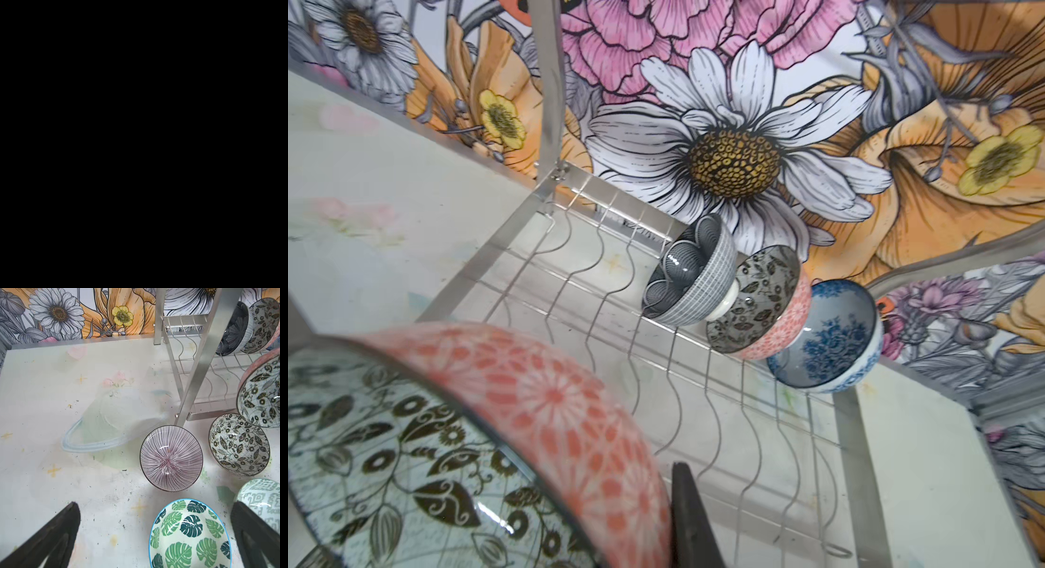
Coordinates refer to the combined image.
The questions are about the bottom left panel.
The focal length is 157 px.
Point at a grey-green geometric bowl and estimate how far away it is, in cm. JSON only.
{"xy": [278, 505], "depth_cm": 28.0}
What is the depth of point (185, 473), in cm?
30.3
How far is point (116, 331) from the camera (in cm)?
49.7
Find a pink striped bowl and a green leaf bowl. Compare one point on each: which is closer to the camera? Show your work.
Pink striped bowl: at (171, 457), depth: about 32.7 cm
Green leaf bowl: at (187, 535), depth: about 27.5 cm
Depths: 27.5 < 32.7
Closer: green leaf bowl
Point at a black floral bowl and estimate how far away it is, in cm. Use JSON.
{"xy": [239, 444], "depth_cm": 34.5}
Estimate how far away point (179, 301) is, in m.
0.450
